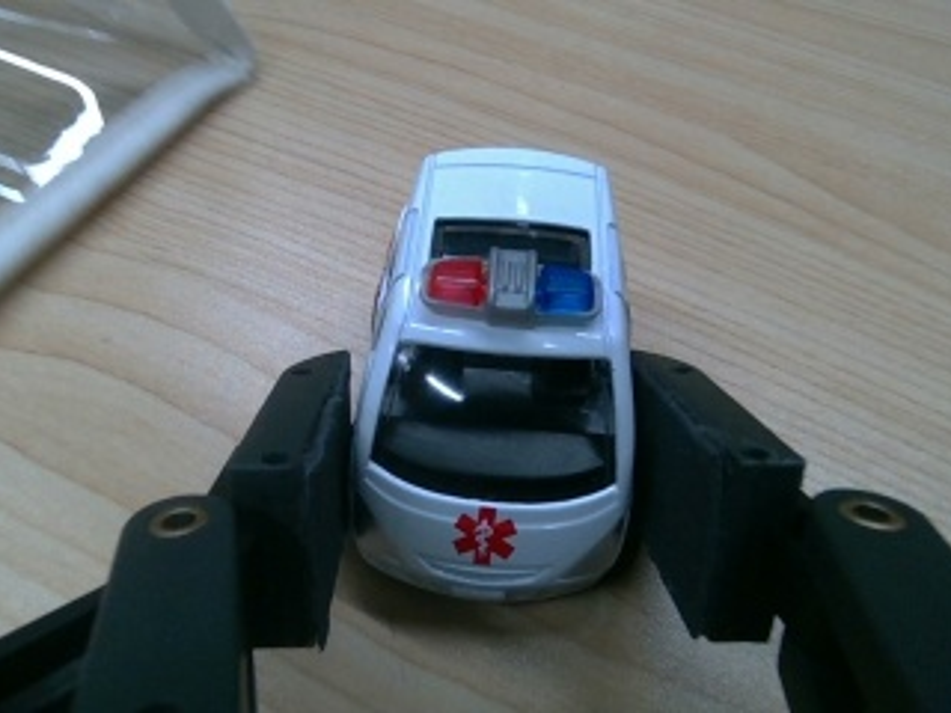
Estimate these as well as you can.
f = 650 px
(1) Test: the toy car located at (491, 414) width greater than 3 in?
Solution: no
